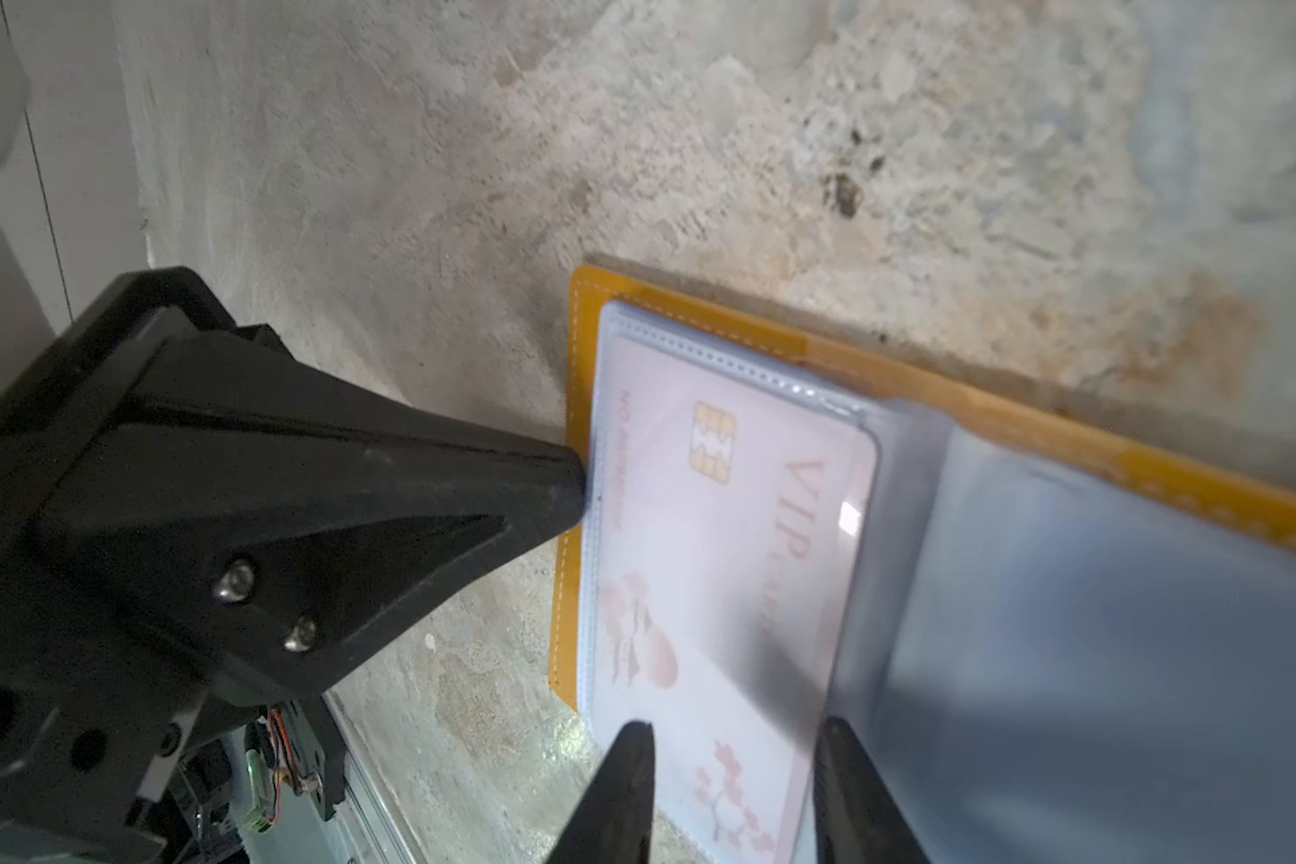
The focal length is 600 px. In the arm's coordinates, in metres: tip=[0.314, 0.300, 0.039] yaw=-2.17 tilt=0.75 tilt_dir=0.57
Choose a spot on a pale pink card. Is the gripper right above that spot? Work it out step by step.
Pale pink card: pixel (732, 476)
Going straight down, the gripper lands at: (759, 718)
Error right in the image: about -0.005 m
Error up in the image: about 0.039 m
Image right, in the arm's axes = (cos(yaw), sin(yaw)) = (cos(-2.17), sin(-2.17)) = (-0.564, -0.826)
Image up, in the arm's axes = (-sin(yaw), cos(yaw)) = (0.826, -0.564)
Move = error right * image right + error up * image up = -0.005 * (-0.564, -0.826) + 0.039 * (0.826, -0.564) = (0.035, -0.018) m
New position = tip + move = (0.314, 0.300) + (0.035, -0.018) = (0.349, 0.282) m
Distance to move = sqrt(0.035^2 + (-0.018)^2) = 0.039 m
Lined up (within 0.02 m)? 0.039 >= 0.02, so no
